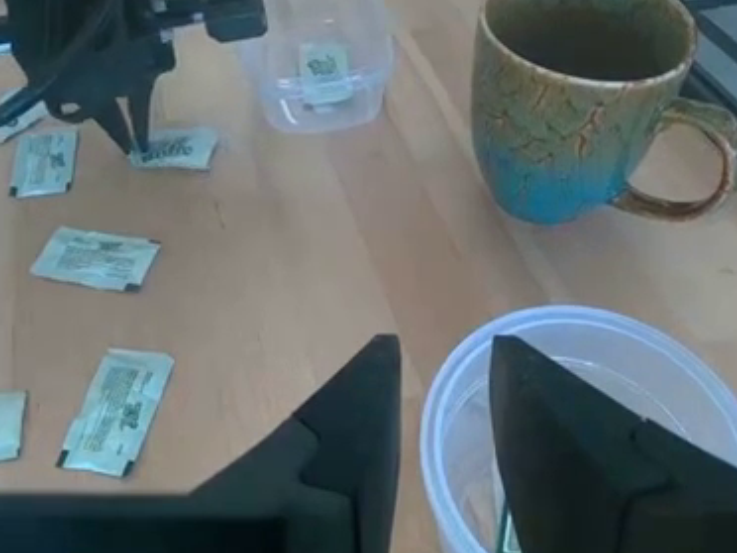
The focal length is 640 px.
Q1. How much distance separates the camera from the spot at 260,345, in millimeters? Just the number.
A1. 322

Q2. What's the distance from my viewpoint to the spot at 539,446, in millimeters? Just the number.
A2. 83

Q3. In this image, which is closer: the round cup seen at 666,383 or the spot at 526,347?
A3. spot at 526,347

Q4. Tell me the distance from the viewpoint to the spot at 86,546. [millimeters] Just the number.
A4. 34

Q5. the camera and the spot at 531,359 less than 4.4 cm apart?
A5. No.

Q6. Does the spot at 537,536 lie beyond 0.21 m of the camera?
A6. No.

